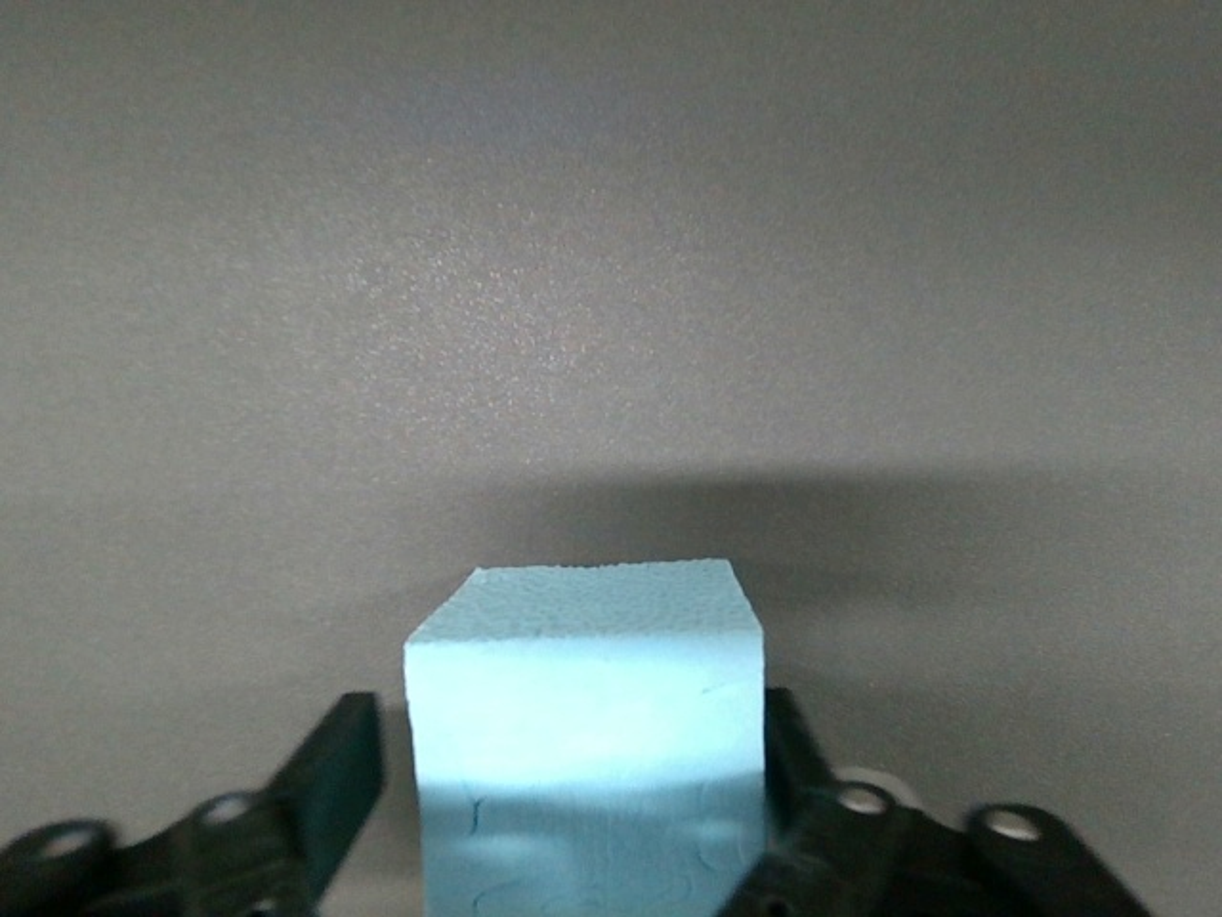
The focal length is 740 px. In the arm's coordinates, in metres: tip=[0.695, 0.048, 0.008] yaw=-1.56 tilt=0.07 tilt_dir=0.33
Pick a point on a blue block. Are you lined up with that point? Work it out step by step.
Blue block: at (589, 734)
Spot straight below the gripper: (570, 746)
Error right in the image ≈ 0.008 m
Error up in the image ≈ 0.023 m
Image right, in the arm's axes = (cos(yaw), sin(yaw)) = (cos(-1.56), sin(-1.56)) = (0.011, -1.000)
Image up, in the arm's axes = (-sin(yaw), cos(yaw)) = (1.000, 0.011)
Move = error right · image right + error up · image up = 0.008 · (0.011, -1.000) + 0.023 · (1.000, 0.011) = (0.023, -0.008) m
Goal = tip + move = (0.695, 0.048) + (0.023, -0.008) = (0.718, 0.040) m
Distance to move = √(0.023² + (-0.008)²) = 0.024 m
Lined up (within 0.02 m)? 0.024 ≥ 0.02, so no
